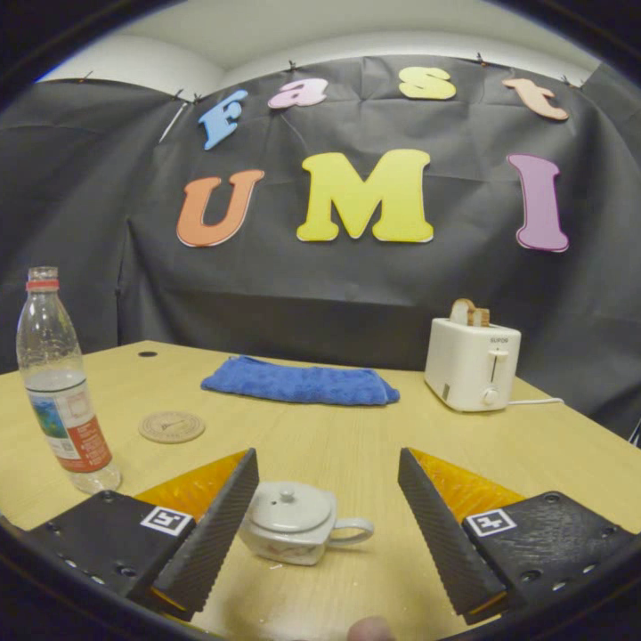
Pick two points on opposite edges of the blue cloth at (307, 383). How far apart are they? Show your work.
Physical size ≈ 35.7 cm
Endpoints: (213, 373), (399, 393)
Size in pixels = √((399 - 213)² + (393 - 373)²) = 187 px
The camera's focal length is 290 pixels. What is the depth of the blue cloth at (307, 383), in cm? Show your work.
Distance = focal length · physical size / size in pixels = 290 · 35.7 / 187 = 55.4 cm
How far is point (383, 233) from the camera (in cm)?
71.2
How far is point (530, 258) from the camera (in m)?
0.580
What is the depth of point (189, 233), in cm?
95.6
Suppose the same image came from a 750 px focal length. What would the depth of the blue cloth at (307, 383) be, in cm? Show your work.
Distance = focal length · physical size / size in pixels = 750 · 35.7 / 187 = 143.2 cm
